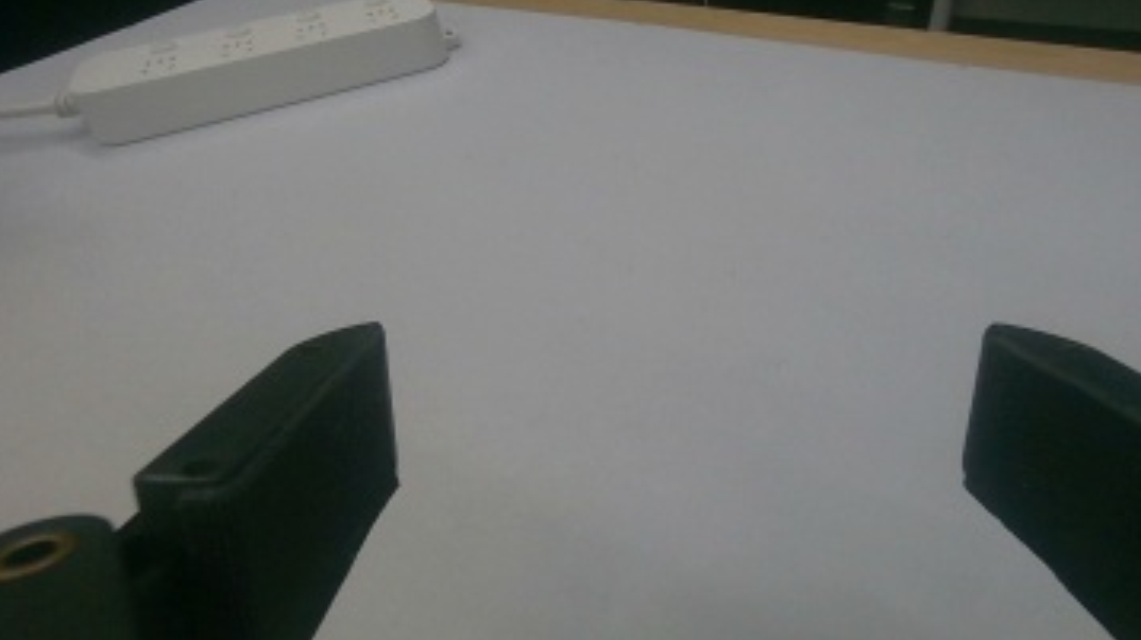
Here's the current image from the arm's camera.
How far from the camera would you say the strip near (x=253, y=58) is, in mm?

379 millimetres.

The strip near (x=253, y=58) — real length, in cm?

It measures roughly 19.7 centimetres.

